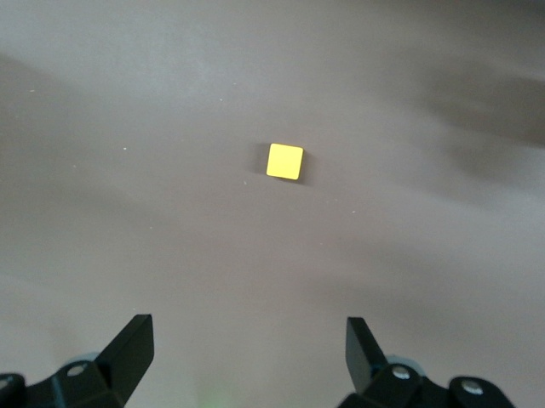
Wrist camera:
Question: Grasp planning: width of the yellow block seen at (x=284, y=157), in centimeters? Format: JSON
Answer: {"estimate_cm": 5.2}

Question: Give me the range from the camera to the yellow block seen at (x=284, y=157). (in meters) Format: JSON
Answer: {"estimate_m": 0.515}

